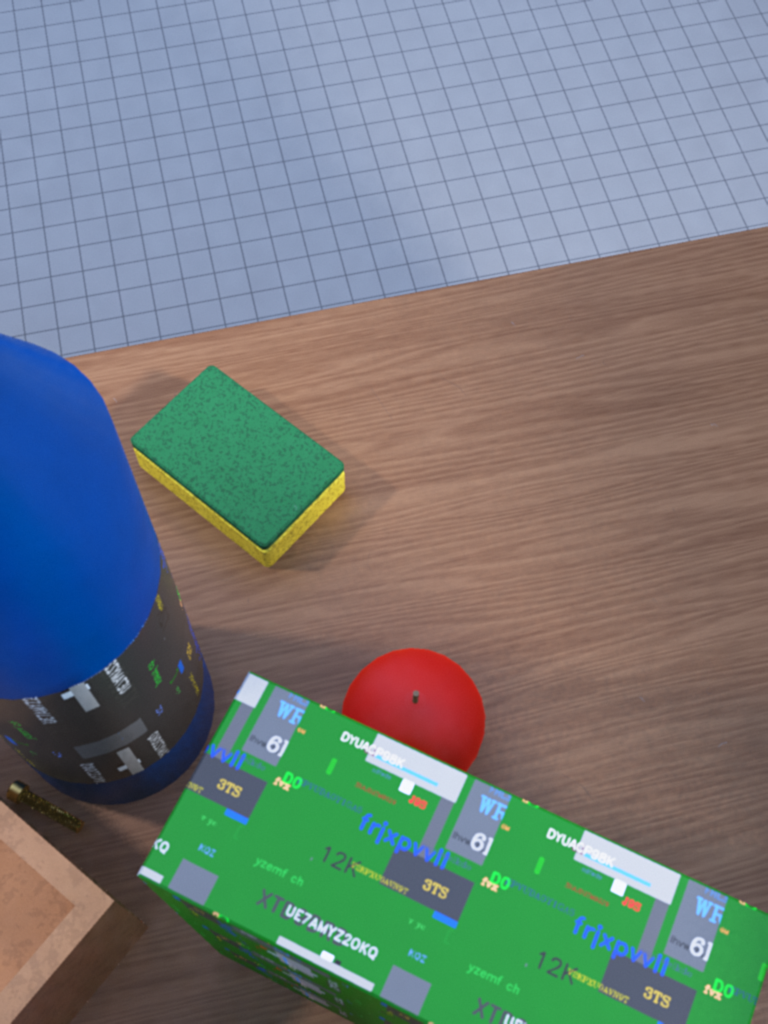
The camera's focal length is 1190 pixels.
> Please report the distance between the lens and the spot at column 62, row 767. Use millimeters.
464
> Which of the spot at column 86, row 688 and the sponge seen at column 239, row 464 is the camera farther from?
sponge seen at column 239, row 464
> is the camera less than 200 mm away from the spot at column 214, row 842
Nope
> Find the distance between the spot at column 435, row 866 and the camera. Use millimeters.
321
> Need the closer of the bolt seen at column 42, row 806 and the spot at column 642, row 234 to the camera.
bolt seen at column 42, row 806
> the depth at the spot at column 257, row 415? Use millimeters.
580
